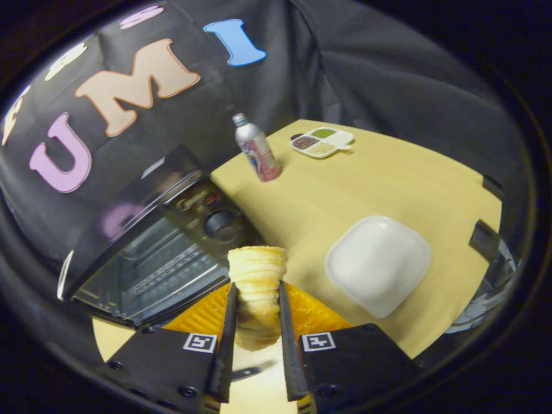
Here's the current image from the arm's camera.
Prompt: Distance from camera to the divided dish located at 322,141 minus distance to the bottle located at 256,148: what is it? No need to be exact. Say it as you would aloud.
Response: Ninety-six millimetres.

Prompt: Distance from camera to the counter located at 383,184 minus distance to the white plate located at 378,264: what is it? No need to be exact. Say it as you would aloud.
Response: One hundred six millimetres.

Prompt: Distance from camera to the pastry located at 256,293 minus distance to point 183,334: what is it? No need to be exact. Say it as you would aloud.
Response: Fifty-nine millimetres.

